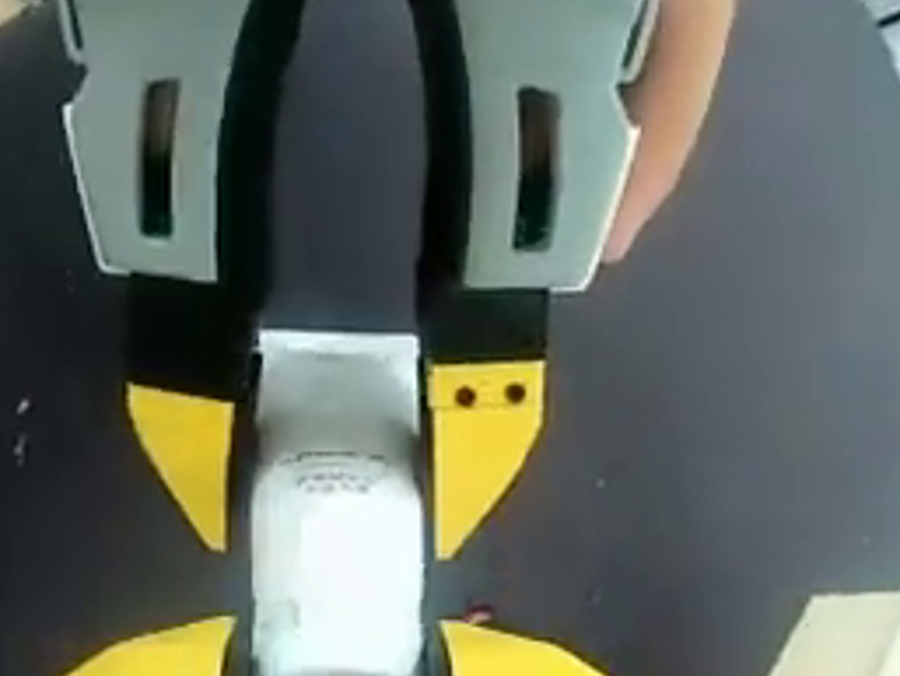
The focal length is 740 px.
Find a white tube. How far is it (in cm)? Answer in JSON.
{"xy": [337, 516], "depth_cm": 12.0}
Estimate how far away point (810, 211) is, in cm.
34.5
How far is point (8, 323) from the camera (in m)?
0.176
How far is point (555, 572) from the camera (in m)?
0.230
